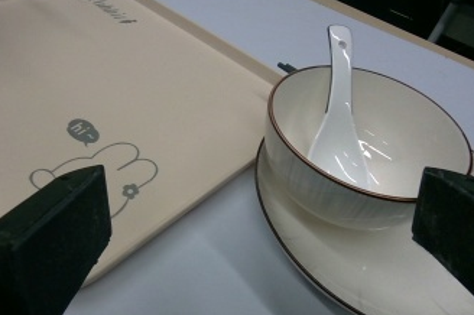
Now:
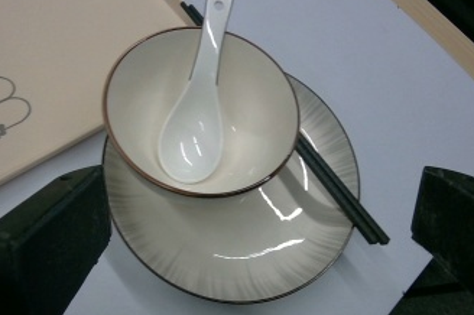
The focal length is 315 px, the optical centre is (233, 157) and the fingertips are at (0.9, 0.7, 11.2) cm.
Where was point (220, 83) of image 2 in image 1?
[355, 112]
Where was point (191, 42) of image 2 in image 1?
[318, 80]
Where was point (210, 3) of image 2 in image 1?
[334, 44]
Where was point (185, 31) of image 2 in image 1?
[314, 69]
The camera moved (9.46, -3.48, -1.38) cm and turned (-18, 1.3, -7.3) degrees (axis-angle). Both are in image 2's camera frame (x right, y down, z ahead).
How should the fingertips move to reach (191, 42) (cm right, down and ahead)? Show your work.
In image 1: (318, 80)
Lens distortion: small
With the camera's turn undone = (318, 80) rotated by (18, -1.3, 7.3) degrees = (338, -23)
Parallax in x = 338 − 191 = 147 px
Pixels from centre = 338 − 233 = 105 px
Depth = (focal length × move right − pixels from centre × move ahead) / parallax = (315 × 9.46 − 105 × (-1.38)) / 147 = (2979.9 − (-144.9)) / 147 = 3124.8 / 147 = 21.3 cm
Right of the camera = (x − centre x) × depth / focal length = (191 − 233) × 21.3 / 315 = -2.8 cm
Down from the camera = (y − centre y) × depth / focal length = (42 − 157) × 21.3 / 315 = -7.8 cm
From the fingertips = (right, down, depth) − fingertips = (-2.8, -7.8, 21.3) − (0.9, 0.7, 11.2) = (-3.7, -8.5, 10.1) cm
Between the fingers? no
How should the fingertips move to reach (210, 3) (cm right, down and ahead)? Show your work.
In image 1: (334, 44)
Lens distortion: small
With the camera's turn undone = (334, 44) rotated by (18, -1.3, 7.3) degrees = (366, -68)
Parallax in x = 366 − 210 = 156 px
Pixels from centre = 366 − 233 = 133 px
Depth = (focal length × move right − pixels from centre × move ahead) / parallax = (315 × 9.46 − 133 × (-1.38)) / 156 = (2979.9 − (-183.54)) / 156 = 3163.44 / 156 = 20.3 cm
Right of the camera = (x − centre x) × depth / focal length = (210 − 233) × 20.3 / 315 = -1.5 cm
Down from the camera = (y − centre y) × depth / focal length = (3 − 157) × 20.3 / 315 = -9.9 cm
From the fingertips = (right, down, depth) − fingertips = (-1.5, -9.9, 20.3) − (0.9, 0.7, 11.2) = (-2.4, -10.6, 9.1) cm
Between the fingers? no
